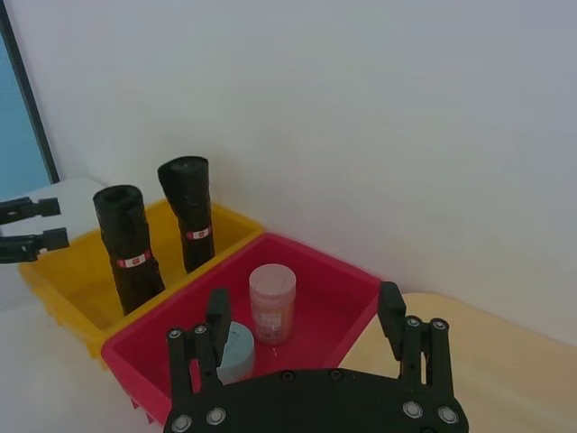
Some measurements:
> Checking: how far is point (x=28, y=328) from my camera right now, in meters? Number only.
0.401
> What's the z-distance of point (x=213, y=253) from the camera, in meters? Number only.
0.479
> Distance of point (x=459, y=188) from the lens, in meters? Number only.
0.319
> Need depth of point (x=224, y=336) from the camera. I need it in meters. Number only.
0.152
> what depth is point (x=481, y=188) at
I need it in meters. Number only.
0.307
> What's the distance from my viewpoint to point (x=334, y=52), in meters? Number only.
0.333
